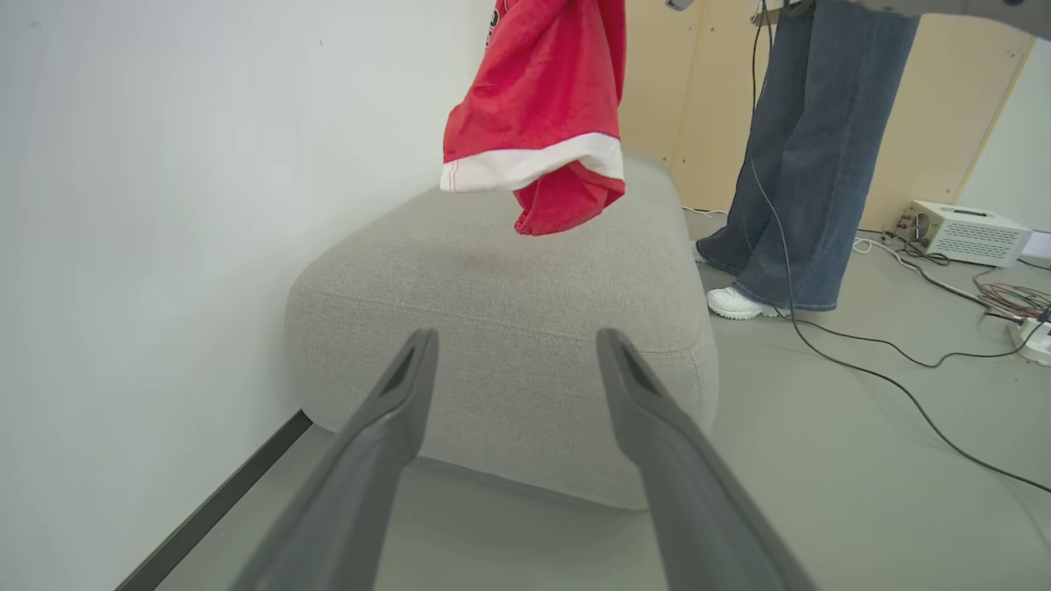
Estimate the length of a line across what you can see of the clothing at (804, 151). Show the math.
True size ≈ 29.0 cm
Edge pixels: (749, 135), (873, 171)
Size in the image = √((873 - 749)² + (171 - 135)²) = 129 px
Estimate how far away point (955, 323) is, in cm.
103.3
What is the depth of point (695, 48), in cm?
140.3
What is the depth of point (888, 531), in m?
0.56
